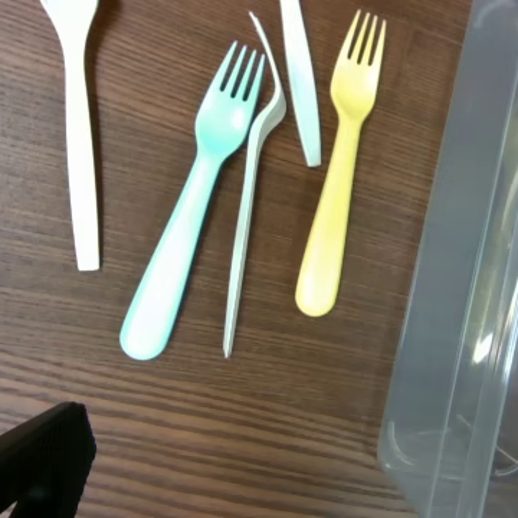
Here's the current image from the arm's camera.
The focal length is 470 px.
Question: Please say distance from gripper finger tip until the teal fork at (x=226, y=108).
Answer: 17.9 cm

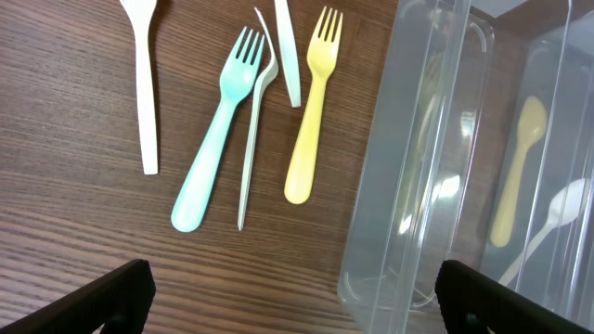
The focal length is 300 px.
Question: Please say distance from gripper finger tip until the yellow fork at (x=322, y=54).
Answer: 20.1 cm

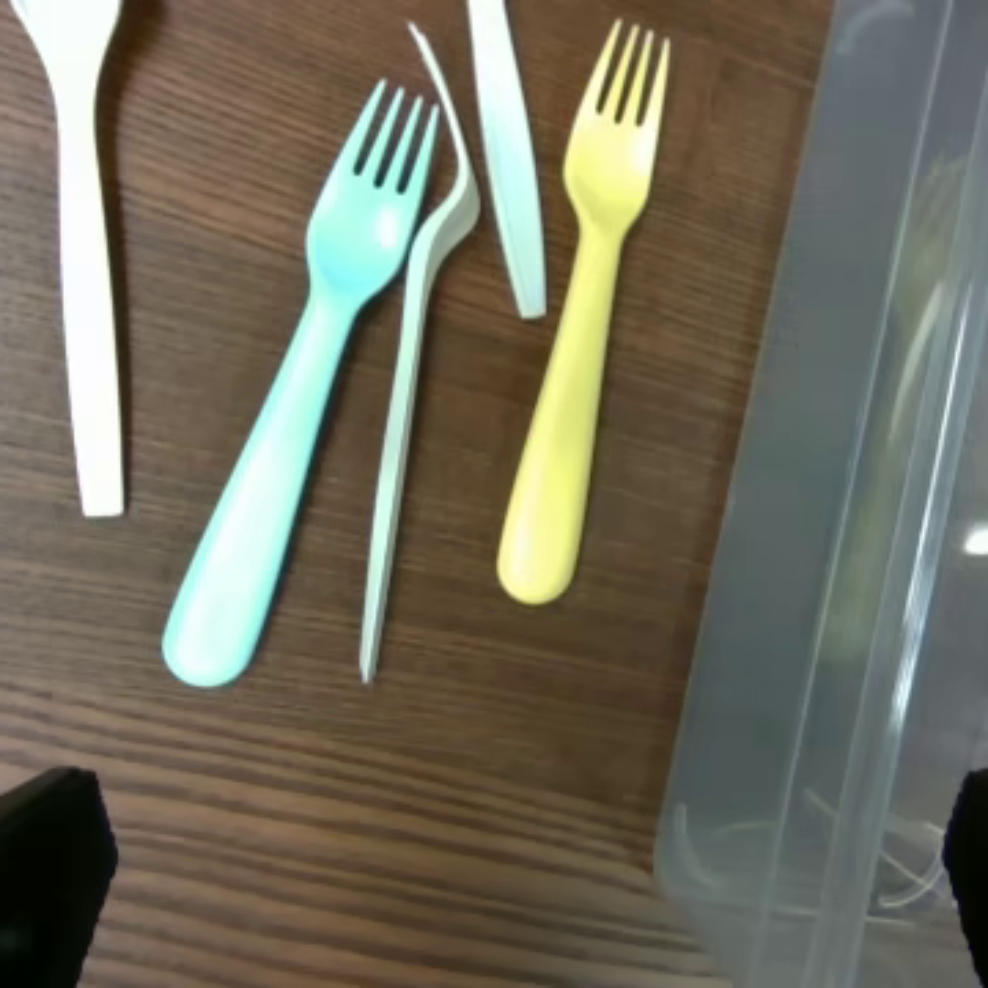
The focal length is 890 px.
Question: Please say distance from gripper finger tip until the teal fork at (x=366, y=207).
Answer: 18.0 cm

